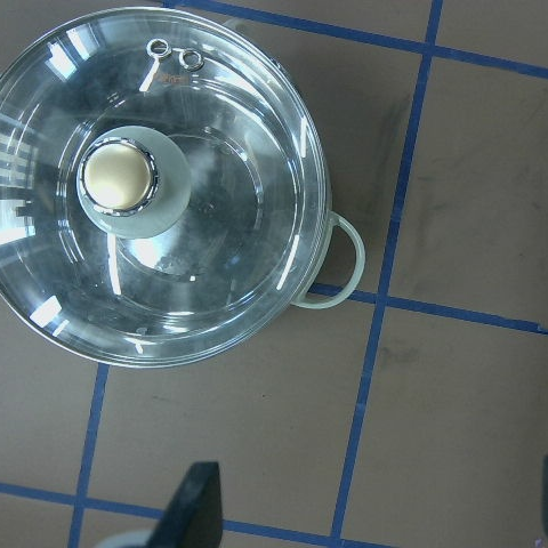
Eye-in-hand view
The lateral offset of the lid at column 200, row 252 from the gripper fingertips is 13 centimeters left.
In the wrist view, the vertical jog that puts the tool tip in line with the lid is 5 centimeters up.
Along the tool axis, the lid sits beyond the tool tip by 29 centimeters.
